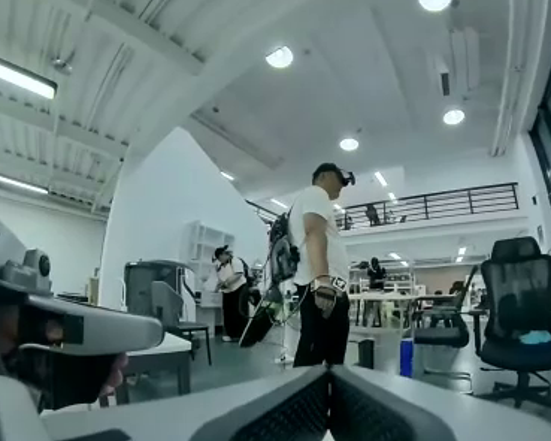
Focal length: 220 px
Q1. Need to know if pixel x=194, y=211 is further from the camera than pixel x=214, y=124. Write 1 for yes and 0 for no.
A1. 0

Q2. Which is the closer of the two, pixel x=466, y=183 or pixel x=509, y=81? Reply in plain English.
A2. For pixel x=466, y=183 versus pixel x=509, y=81, closer to the camera is pixel x=509, y=81.

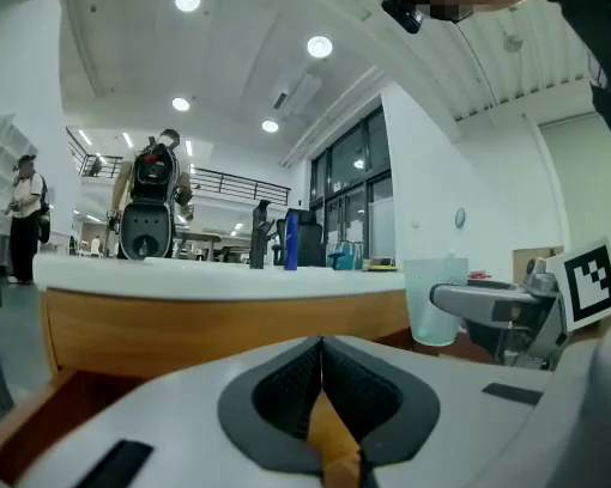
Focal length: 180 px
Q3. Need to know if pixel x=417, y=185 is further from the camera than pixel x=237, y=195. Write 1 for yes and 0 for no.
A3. 0

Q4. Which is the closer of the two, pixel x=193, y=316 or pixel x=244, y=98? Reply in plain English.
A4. For pixel x=193, y=316 versus pixel x=244, y=98, closer to the camera is pixel x=193, y=316.

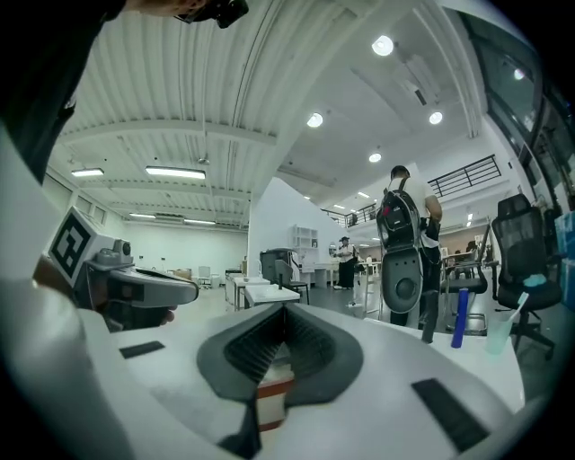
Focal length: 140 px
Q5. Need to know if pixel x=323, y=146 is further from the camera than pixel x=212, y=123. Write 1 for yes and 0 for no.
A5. 1

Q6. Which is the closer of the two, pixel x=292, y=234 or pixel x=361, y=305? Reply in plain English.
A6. For pixel x=292, y=234 versus pixel x=361, y=305, closer to the camera is pixel x=361, y=305.

